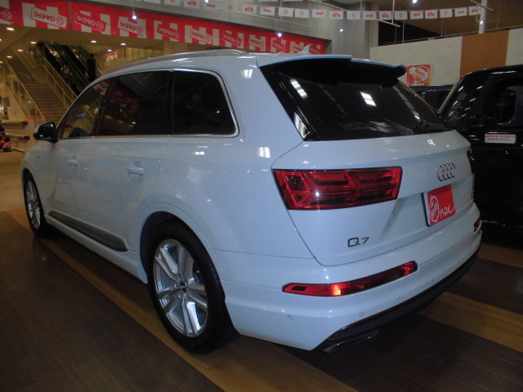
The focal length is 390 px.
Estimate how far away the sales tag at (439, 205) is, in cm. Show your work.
Opposite edges: (435, 188), (442, 220)
Real size ≈ 16.7 cm
Size in the image = √((442 - 435)² + (220 - 188)²) = 33 px
Depth = focal length × real size / size in the image = 390 × 16.7 / 33 = 197.4 cm
